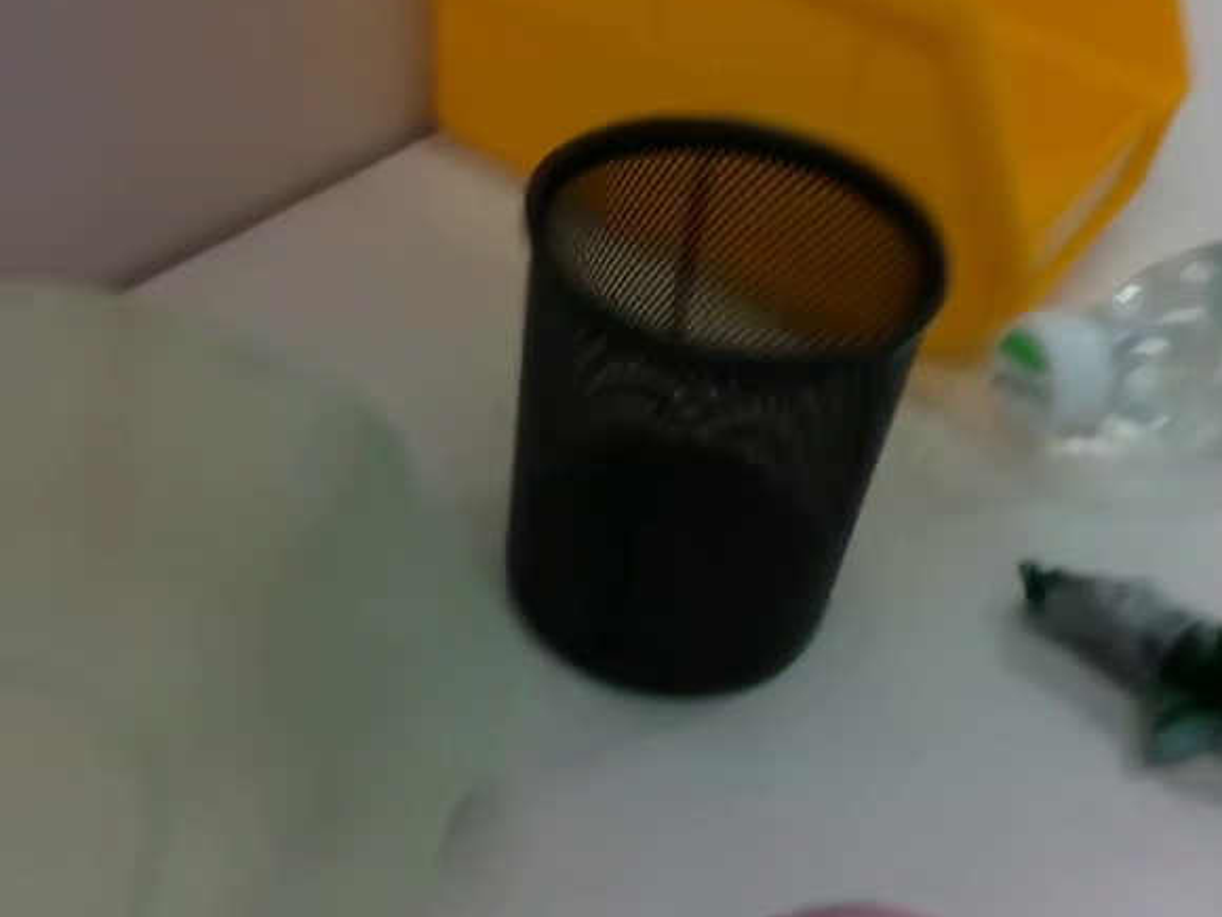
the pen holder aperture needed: 7.3 cm
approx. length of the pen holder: 12.5 cm
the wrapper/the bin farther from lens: The bin
